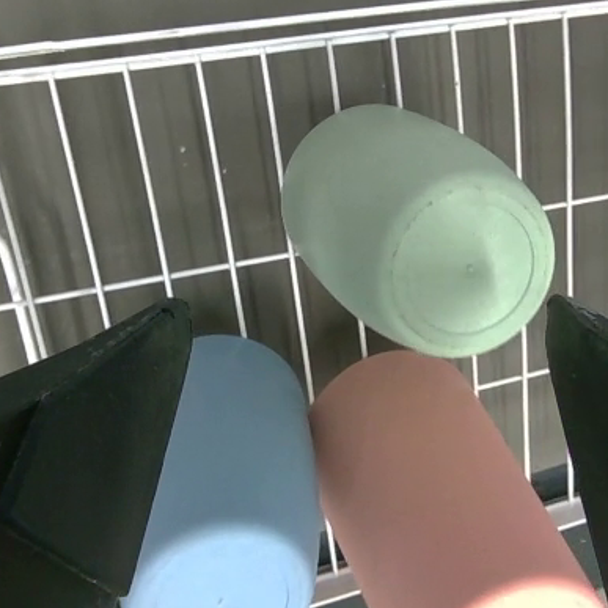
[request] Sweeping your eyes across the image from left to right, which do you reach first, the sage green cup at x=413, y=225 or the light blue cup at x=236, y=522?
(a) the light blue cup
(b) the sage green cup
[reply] a
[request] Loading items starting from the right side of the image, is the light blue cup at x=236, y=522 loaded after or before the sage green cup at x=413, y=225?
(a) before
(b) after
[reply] b
